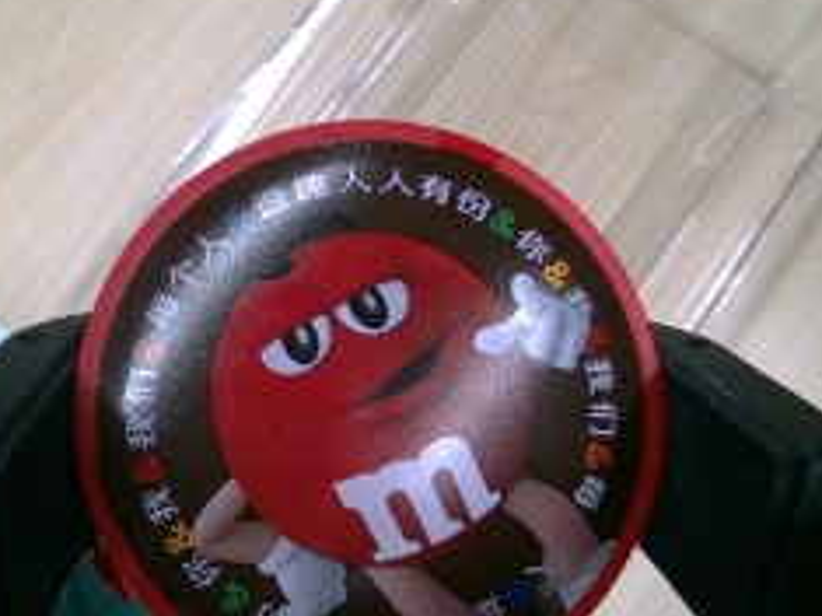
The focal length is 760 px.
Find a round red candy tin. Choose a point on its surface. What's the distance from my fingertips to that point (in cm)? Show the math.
Where the fingertips would meet: at (372, 381), depth ≈ 11.2 cm
Round red candy tin: at (372, 414), depth ≈ 8.6 cm
Ahead = object depth - fingertip depth = 8.6 - 11.2 = -2.6 cm
Right of the fingertips ≈ -0.2 cm
Down from the fingertips ≈ 0.3 cm
Distance = √(ahead² + right² + down²) = √((-2.6)² + (-0.2)² + 0.3²) = 2.6 cm
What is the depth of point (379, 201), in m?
0.09
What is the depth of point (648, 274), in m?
0.31
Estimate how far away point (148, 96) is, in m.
0.32
